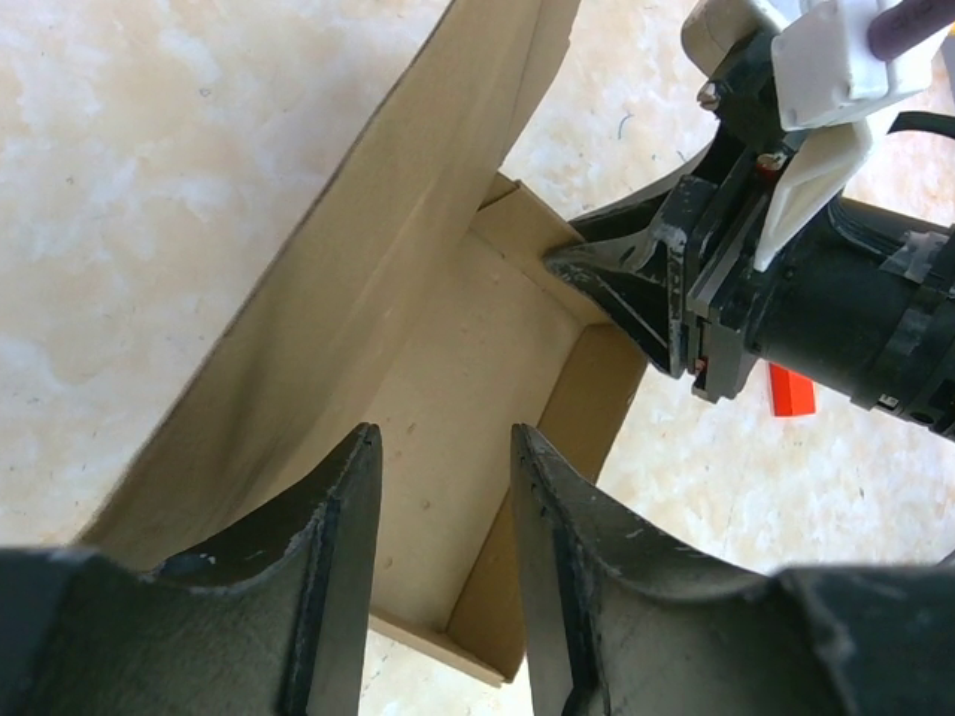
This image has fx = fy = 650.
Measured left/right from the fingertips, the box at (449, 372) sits 0.2 cm to the right.
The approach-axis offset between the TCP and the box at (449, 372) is 10.7 cm.
